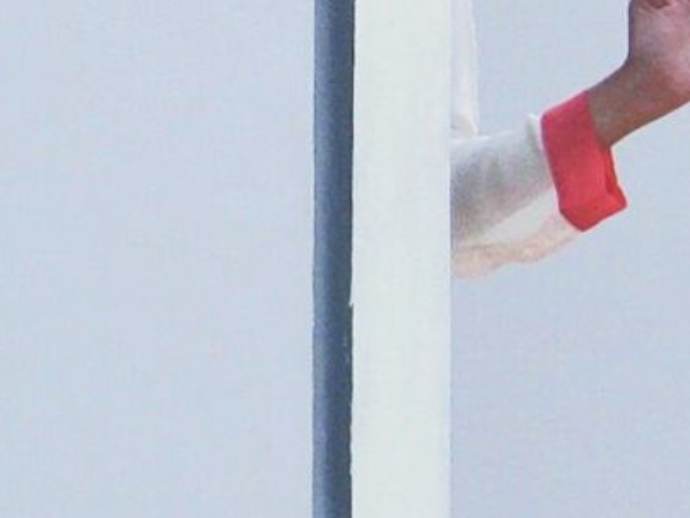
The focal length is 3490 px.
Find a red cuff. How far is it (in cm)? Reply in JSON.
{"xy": [579, 164], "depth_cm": 295.9}
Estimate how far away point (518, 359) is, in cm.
332.5
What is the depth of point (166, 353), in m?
2.458
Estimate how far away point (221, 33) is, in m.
2.494
